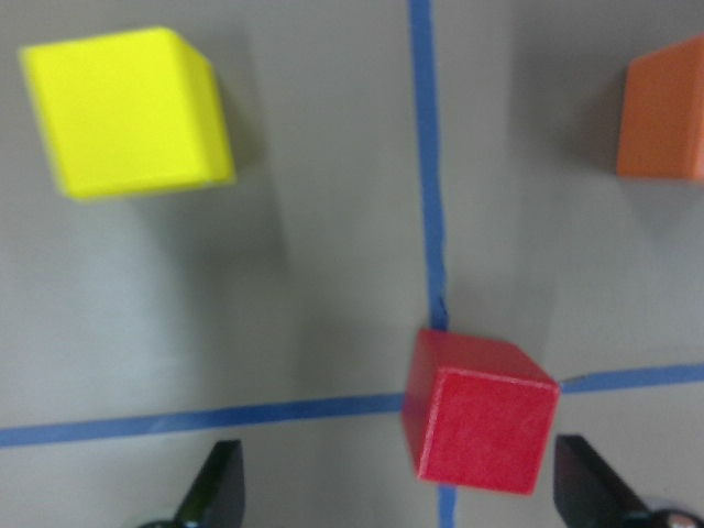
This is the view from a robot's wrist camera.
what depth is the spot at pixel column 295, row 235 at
24.6 centimetres
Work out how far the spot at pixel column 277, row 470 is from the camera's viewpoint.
27.2 centimetres
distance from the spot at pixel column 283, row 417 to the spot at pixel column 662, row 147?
21.8 centimetres
